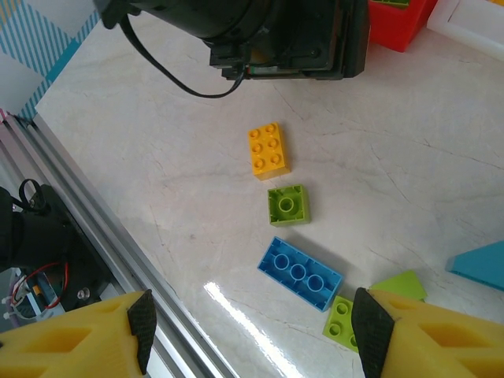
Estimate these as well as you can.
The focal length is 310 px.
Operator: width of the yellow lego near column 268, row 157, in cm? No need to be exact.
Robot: 3 centimeters.
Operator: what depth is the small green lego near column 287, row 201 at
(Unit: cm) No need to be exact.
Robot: 27 centimeters.
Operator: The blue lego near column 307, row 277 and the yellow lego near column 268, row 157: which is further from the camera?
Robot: The yellow lego.
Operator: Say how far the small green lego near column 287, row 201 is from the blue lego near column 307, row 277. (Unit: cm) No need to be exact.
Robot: 7 centimeters.
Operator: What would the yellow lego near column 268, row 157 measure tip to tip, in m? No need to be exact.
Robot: 0.05 meters.
